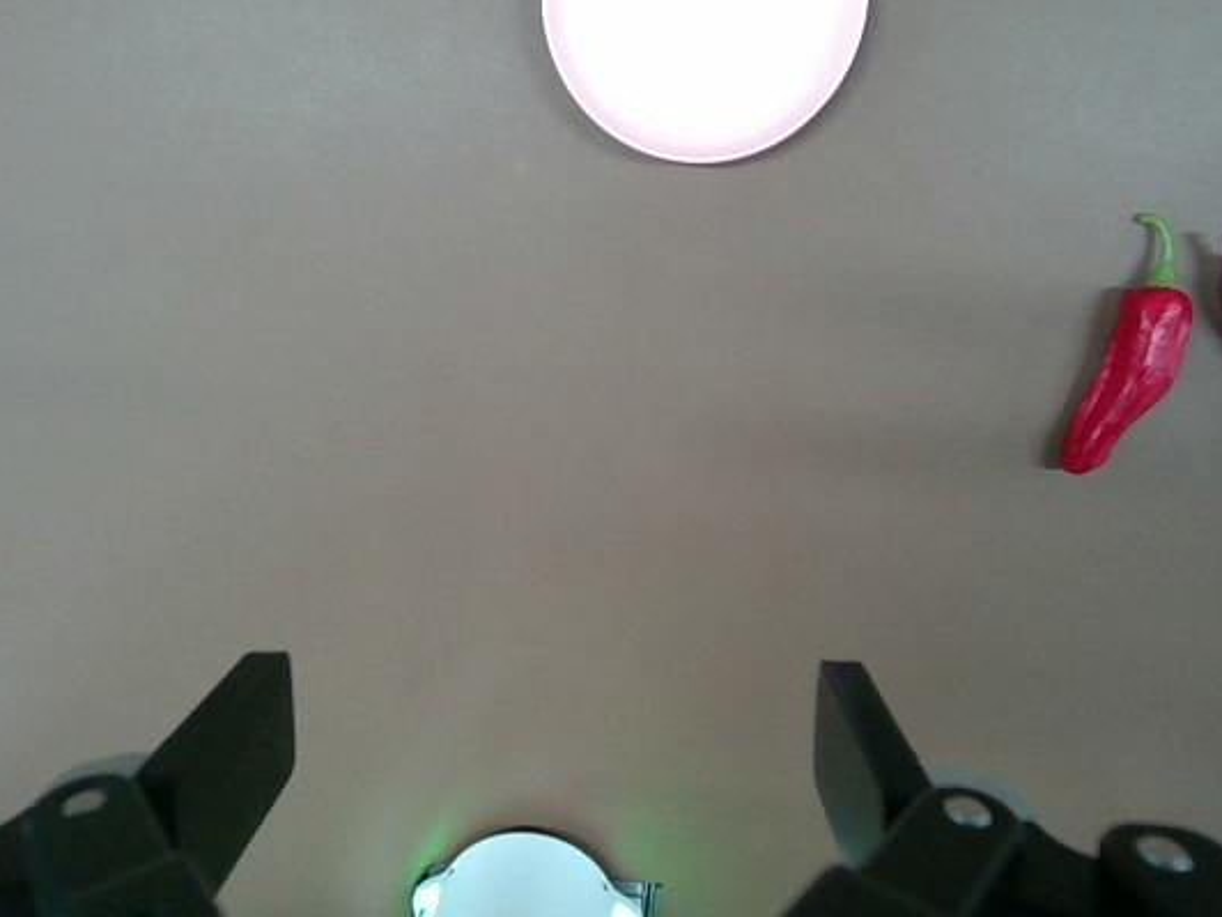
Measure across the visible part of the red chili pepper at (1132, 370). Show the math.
True span ≈ 15.1 cm
Edges: (1103, 463), (1173, 244)
Span in the image = sqrt((1173 - 1103)^2 + (463 - 244)^2) = 230 px
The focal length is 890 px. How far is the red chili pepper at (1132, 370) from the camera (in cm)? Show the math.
Depth = focal length * true span / span in the image = 890 * 15.1 / 230 = 58.4 cm
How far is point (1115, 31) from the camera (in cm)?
55.5
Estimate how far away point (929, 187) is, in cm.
58.4
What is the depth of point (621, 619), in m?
0.673
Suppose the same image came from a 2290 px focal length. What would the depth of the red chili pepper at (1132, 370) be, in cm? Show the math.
Depth = focal length * true span / span in the image = 2290 * 15.1 / 230 = 150.3 cm
